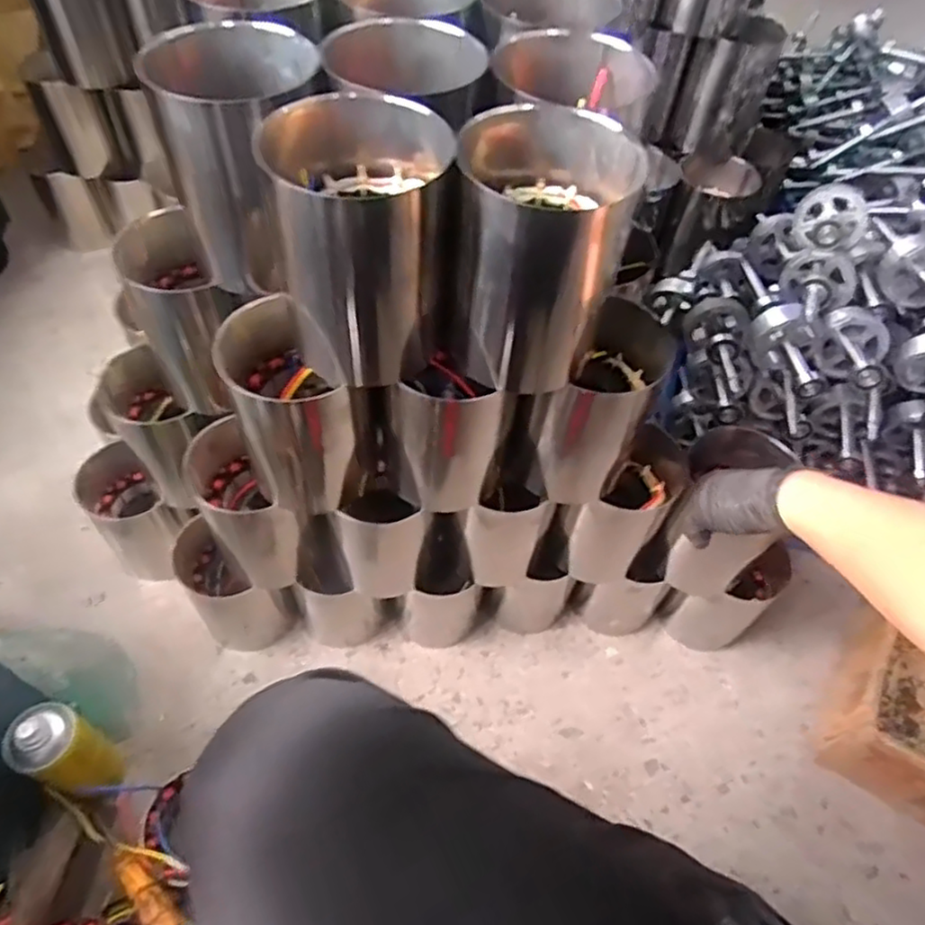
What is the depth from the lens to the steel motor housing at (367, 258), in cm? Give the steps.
Edges: (354, 91), (354, 387)
True span across the line of sight ≈ 21.9 cm
Span in the image = 387 − 91 = 296 px
Focal length ≈ 680 px
Distance from the camera = focal length × true span ÷ span in the image = 680 × 21.9 ÷ 296 = 50.3 cm
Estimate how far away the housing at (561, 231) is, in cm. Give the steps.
Edges: (555, 104), (543, 394)
True span across the line of sight ≈ 21.7 cm
Span in the image = √((555 − 543)² + (394 − 104)²) = 290 px
Distance from the camera = focal length × true span ÷ span in the image = 680 × 21.7 ÷ 290 = 50.9 cm
